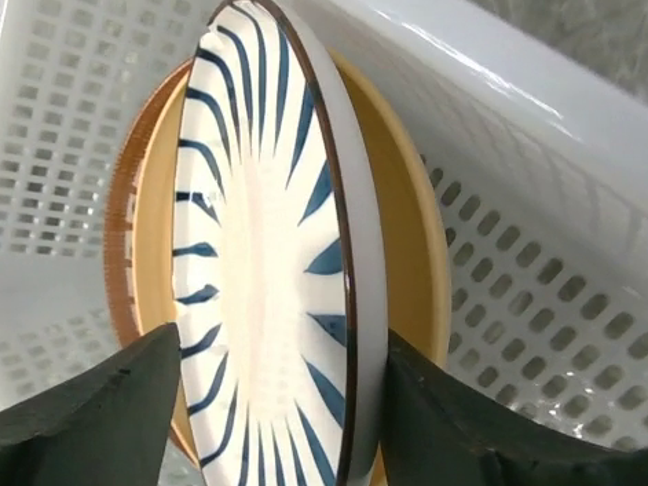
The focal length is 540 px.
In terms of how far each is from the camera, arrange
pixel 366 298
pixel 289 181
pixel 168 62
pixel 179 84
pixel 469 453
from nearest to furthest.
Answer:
pixel 469 453 → pixel 366 298 → pixel 289 181 → pixel 179 84 → pixel 168 62

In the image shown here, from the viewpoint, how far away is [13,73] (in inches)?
9.45

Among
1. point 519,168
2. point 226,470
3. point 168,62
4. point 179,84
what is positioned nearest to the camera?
point 519,168

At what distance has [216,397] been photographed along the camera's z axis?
0.634 feet

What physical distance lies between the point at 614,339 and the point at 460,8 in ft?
0.432

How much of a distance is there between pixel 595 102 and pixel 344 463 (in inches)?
3.47

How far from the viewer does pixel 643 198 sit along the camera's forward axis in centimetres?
9.9

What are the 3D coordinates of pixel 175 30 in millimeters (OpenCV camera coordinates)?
(-72, -103, 263)

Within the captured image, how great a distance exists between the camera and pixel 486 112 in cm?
12.8

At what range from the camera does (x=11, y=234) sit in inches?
11.33

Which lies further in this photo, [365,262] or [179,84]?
[179,84]

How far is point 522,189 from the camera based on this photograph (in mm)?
191

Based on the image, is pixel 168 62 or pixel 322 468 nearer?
pixel 322 468

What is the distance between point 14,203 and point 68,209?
0.090ft

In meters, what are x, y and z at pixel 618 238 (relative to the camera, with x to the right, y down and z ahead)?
(0.080, -0.001, 0.151)

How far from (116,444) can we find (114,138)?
223 mm

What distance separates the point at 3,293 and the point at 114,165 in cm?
10.4

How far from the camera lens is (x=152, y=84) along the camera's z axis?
0.274 meters

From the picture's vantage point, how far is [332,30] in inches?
6.35

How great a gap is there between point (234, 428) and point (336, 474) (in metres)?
0.066

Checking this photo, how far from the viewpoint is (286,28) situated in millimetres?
134

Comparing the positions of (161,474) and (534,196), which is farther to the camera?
(161,474)

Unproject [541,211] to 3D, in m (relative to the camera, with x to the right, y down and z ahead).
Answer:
(0.076, -0.011, 0.195)
